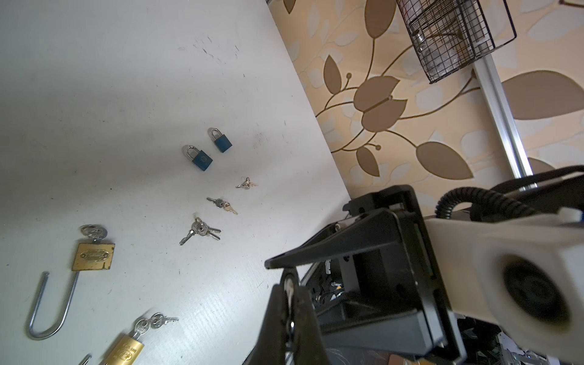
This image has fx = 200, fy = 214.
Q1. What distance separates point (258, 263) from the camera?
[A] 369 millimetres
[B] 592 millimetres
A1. [A]

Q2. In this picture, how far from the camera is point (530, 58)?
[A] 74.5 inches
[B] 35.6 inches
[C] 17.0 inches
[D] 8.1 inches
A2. [C]

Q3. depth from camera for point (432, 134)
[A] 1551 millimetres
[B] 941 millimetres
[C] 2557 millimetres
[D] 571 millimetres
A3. [D]

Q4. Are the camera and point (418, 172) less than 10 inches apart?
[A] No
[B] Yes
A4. [A]

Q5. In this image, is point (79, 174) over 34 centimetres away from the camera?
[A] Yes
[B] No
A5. [B]

